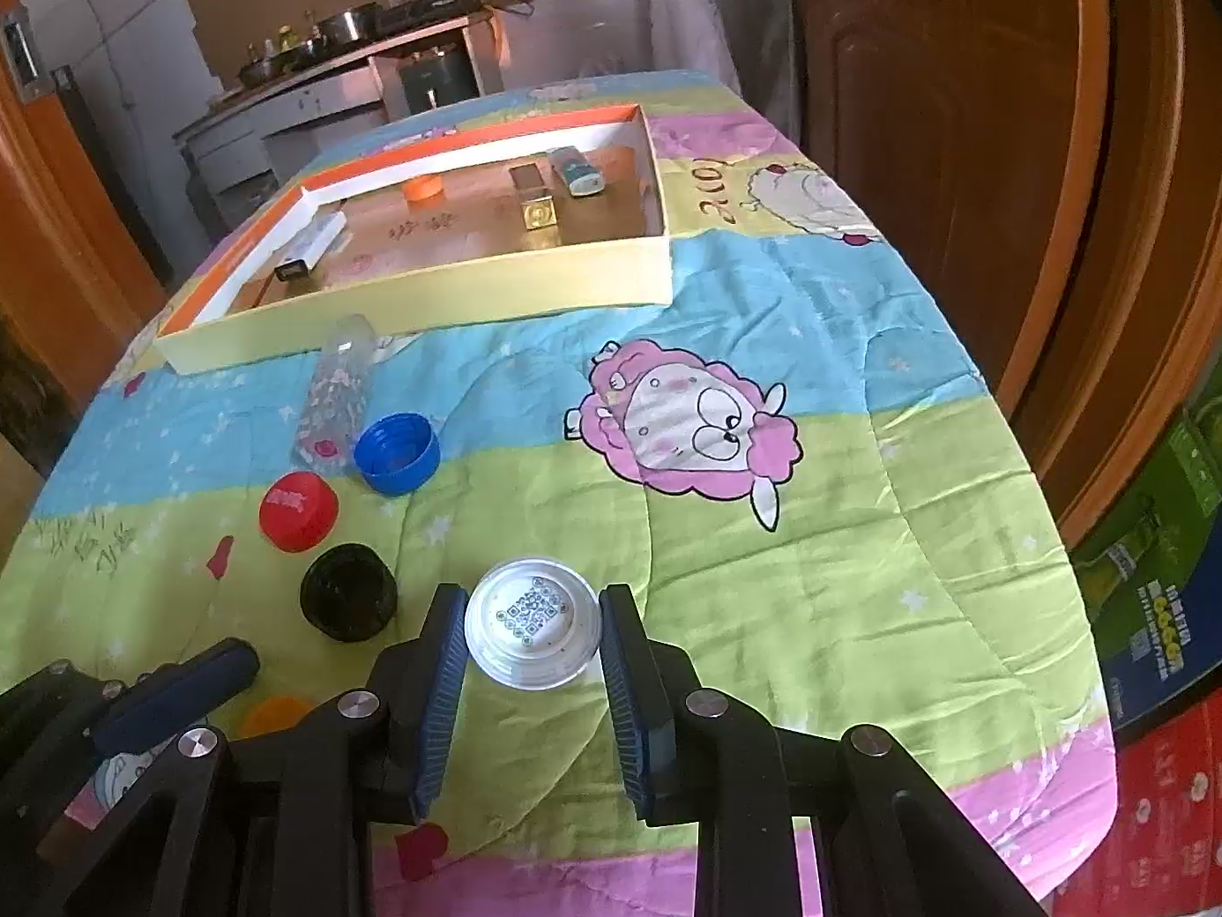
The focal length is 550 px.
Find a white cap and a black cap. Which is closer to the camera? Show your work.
White cap: at (535, 617), depth ≈ 11.7 cm
Black cap: at (349, 589), depth ≈ 15.4 cm
Compare the depths: 11.7 < 15.4
Closer to the camera: white cap
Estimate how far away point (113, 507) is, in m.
0.225
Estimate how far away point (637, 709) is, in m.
0.079
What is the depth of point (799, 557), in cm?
14.0
